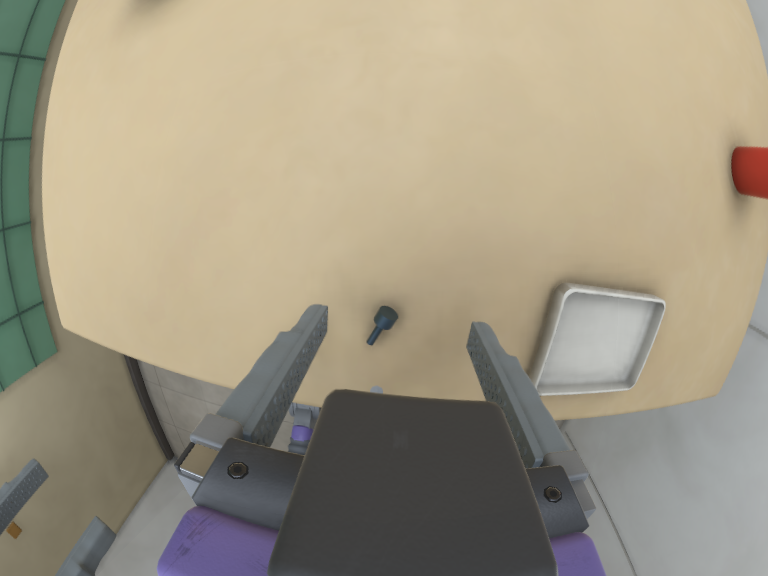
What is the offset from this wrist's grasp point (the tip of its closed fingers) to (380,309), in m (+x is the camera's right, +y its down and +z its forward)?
(-0.011, -0.008, 0.029)

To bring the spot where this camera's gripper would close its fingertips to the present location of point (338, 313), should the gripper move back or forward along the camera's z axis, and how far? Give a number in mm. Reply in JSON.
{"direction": "forward", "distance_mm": 42}

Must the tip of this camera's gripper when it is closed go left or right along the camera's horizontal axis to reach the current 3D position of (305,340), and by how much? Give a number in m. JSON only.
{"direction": "left", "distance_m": 0.042}

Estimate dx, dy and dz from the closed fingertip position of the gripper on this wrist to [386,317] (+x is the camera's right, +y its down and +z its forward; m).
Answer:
(-0.007, -0.003, 0.025)

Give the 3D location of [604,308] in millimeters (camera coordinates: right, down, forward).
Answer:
(176, 16, 193)

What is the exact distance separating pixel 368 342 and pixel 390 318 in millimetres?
29

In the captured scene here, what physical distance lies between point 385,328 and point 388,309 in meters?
0.01

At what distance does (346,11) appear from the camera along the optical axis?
0.14 metres

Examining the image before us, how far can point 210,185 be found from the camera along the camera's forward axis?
184mm

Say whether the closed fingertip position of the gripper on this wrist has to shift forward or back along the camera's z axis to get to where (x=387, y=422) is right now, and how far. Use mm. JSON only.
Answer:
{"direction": "back", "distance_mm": 126}

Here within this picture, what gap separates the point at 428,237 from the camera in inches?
7.42

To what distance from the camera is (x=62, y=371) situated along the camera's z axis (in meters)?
0.78

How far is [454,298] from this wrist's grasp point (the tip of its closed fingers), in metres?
0.05

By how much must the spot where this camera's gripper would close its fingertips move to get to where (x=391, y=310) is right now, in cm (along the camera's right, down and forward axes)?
(-0.3, -0.7, 3.4)

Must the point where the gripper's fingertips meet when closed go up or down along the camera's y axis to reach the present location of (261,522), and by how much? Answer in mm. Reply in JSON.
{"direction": "down", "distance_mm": 20}

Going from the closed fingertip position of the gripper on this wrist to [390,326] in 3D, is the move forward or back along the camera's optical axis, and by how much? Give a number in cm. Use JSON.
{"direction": "forward", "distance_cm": 2.9}

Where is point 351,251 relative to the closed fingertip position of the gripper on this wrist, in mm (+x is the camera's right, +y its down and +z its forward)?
(-30, -46, 27)

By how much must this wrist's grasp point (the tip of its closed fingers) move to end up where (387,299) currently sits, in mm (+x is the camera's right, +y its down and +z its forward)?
(-6, -14, 36)

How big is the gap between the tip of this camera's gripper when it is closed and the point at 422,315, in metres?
0.04
